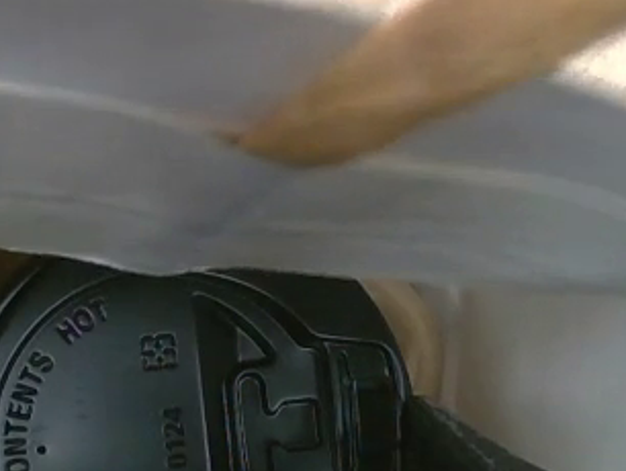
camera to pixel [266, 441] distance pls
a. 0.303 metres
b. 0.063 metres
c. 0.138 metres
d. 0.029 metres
c
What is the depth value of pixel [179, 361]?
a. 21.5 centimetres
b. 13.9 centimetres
b
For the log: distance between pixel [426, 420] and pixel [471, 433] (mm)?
11 millimetres
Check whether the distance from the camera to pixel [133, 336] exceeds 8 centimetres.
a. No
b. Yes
b
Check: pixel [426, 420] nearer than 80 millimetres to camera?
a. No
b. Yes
a
